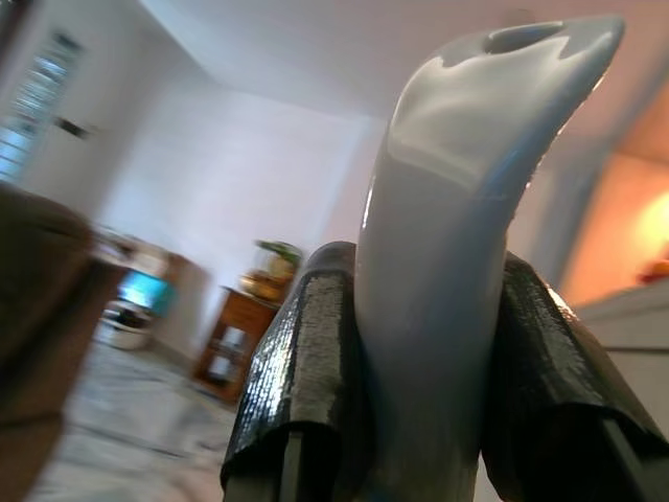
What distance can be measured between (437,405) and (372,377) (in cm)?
1.0

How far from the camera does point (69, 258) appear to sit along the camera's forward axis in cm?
93.2

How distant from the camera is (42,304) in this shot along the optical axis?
90.5 centimetres

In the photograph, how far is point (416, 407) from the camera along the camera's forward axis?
0.062 m

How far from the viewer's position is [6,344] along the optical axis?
87.2 cm

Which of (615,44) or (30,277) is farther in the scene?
(30,277)

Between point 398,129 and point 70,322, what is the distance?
1119 mm

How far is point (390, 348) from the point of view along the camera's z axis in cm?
6.0

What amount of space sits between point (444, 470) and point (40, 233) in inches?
41.79

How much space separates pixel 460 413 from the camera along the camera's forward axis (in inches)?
2.47

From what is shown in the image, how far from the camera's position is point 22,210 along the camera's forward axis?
0.879m

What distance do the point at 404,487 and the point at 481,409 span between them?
0.058 ft

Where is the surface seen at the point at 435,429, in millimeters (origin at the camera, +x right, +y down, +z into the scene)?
(15, 27, 63)

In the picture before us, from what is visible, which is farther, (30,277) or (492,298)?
(30,277)

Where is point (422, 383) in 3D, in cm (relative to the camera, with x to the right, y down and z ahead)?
(1.3, 2.0, 6.1)

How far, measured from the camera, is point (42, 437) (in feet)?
3.169

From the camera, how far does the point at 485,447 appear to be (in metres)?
0.063

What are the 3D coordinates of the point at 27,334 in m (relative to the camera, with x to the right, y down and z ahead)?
(-0.658, 0.187, 0.900)
